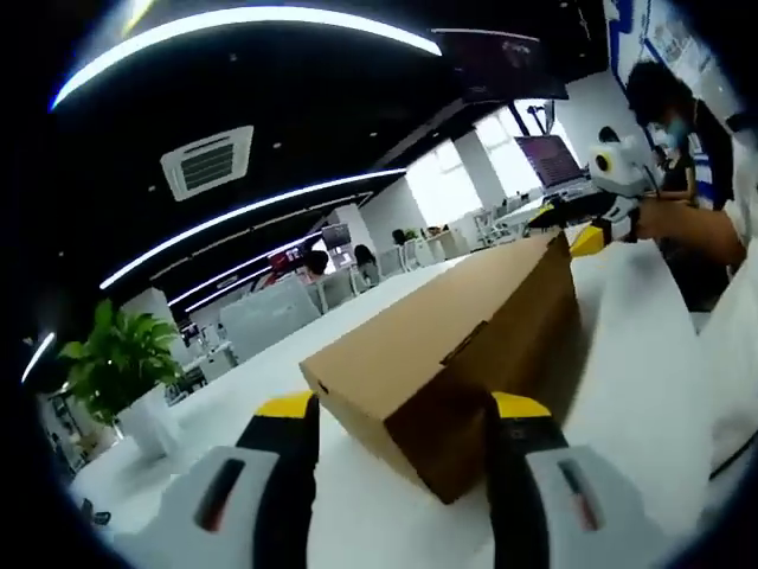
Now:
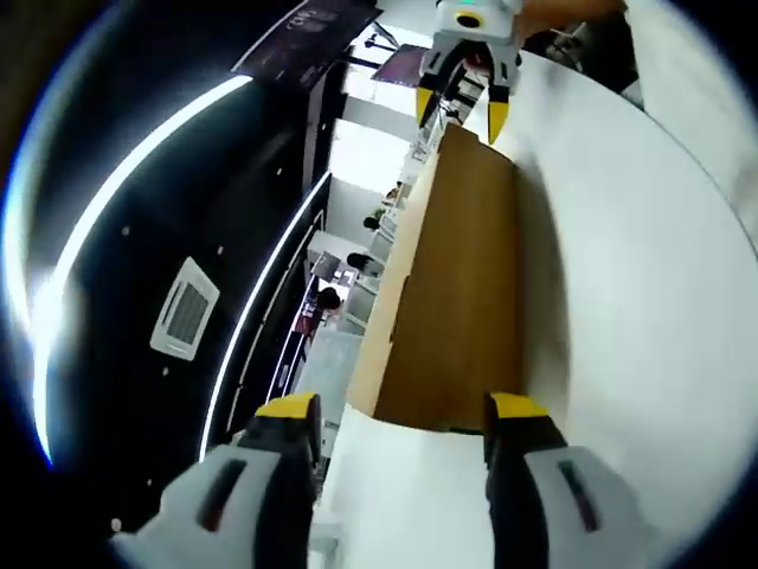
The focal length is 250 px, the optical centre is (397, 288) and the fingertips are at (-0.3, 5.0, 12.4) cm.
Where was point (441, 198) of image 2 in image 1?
[527, 287]
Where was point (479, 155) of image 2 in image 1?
[564, 271]
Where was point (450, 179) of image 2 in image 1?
[540, 277]
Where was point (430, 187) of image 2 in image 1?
[525, 273]
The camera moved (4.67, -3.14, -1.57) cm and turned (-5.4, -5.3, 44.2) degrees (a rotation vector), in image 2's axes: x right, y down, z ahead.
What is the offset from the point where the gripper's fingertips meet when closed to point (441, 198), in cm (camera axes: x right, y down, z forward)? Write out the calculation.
Same point in image 1: (527, 287)
Lens distortion: too large to triangulate
Depth by eye ~ 18.0 cm
Right of the camera ~ 3.3 cm
Down from the camera ~ -6.8 cm
Offset = (right, down, depth) - fingertips = (3.3, -6.8, 18.0) - (-0.3, 5.0, 12.4) = (3.6, -11.8, 5.6) cm
Would closing now pinch that exact spot? no
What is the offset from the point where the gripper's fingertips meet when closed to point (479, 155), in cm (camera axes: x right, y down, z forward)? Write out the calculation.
Same point in image 1: (564, 271)
Lens distortion: too large to triangulate
Depth by eye ~ 22.9 cm
Right of the camera ~ 8.7 cm
Down from the camera ~ -14.1 cm
Offset = (right, down, depth) - fingertips = (8.7, -14.1, 22.9) - (-0.3, 5.0, 12.4) = (9.0, -19.1, 10.5) cm
Would closing now pinch that exact spot? no
